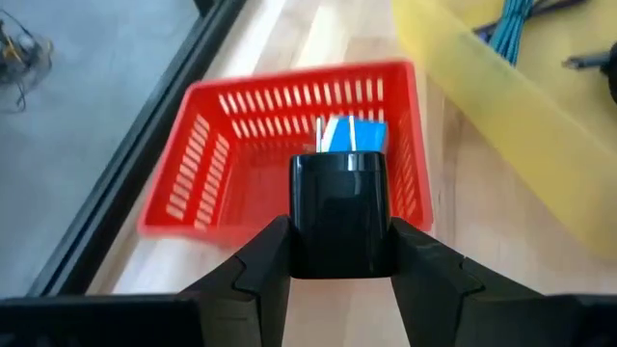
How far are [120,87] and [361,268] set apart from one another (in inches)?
82.82

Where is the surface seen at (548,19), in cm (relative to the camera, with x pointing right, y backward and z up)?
(21.0, -27.4, 13.9)

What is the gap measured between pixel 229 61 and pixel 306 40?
86mm

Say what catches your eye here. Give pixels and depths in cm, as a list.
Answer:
- small black cube (339,214): 9.0 cm
- red basket (198,167): 22.1 cm

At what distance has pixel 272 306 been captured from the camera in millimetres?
70

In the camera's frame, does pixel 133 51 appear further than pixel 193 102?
Yes

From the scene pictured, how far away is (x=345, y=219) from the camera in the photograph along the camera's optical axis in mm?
90

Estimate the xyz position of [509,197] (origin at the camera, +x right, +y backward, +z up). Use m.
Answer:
(0.127, -0.198, -0.013)

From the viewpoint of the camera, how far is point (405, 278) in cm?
8.5

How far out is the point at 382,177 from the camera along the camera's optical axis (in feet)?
0.302

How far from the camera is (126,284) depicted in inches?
8.65

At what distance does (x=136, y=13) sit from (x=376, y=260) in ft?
9.034

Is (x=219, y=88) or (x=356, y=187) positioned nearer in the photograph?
(x=356, y=187)

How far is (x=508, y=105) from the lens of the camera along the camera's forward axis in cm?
18.6

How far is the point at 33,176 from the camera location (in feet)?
5.045

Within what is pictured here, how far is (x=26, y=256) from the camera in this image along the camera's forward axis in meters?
1.308

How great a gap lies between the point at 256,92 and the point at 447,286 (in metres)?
0.195

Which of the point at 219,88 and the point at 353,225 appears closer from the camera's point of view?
the point at 353,225
